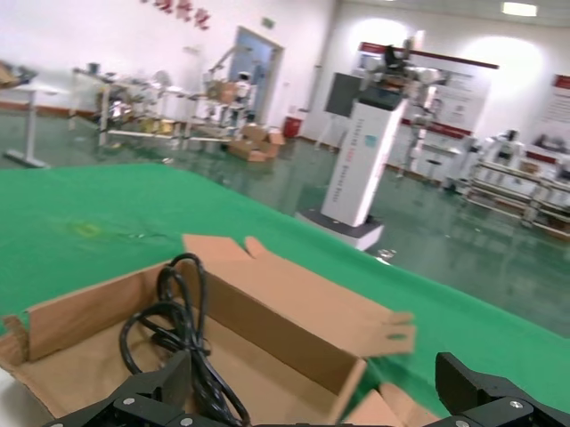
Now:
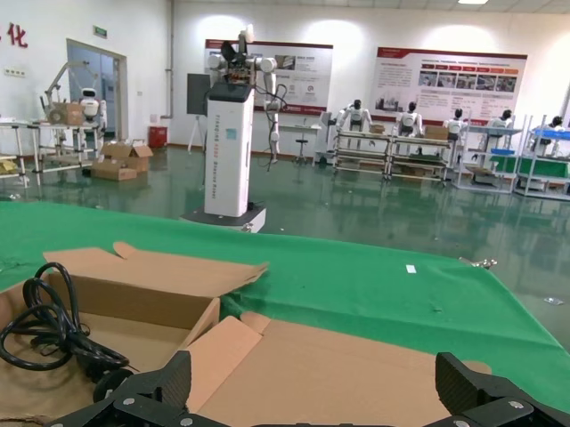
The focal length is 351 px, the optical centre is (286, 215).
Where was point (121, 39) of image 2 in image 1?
[284, 32]
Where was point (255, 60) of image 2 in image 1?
[415, 69]
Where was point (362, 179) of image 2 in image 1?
[494, 219]
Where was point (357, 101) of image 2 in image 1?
[512, 132]
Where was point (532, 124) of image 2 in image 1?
out of view
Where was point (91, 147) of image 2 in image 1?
[233, 125]
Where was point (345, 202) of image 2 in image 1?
[465, 238]
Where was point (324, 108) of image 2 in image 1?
[469, 133]
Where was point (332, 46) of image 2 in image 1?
[498, 67]
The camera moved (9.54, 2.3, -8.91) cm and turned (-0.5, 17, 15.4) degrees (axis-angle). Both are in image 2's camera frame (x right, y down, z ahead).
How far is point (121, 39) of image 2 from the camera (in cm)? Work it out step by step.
In image 1: (284, 32)
Lens distortion: small
With the camera's turn undone = (284, 32) rotated by (0.5, -17, -15.4) degrees = (123, 37)
Shift in x = 123 - 121 = 2 px, too small to triangulate
Depth ≈ 583.7 cm
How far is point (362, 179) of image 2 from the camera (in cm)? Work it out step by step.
In image 1: (494, 219)
Lens distortion: small
With the camera's turn undone = (494, 219) rotated by (0.5, -17, -15.4) degrees = (367, 180)
Shift in x = 367 - 362 = 5 px, too small to triangulate
Depth ≈ 580.6 cm
